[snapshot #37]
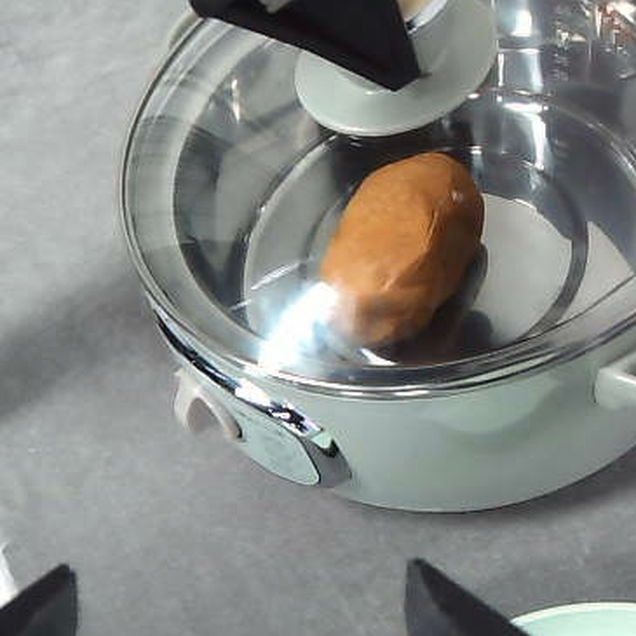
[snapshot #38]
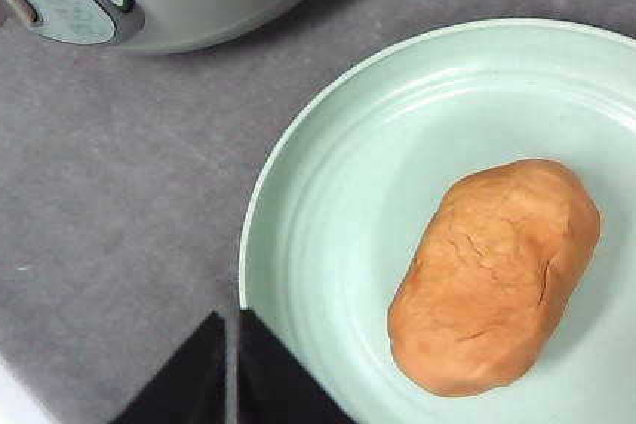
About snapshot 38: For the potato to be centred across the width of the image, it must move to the left.
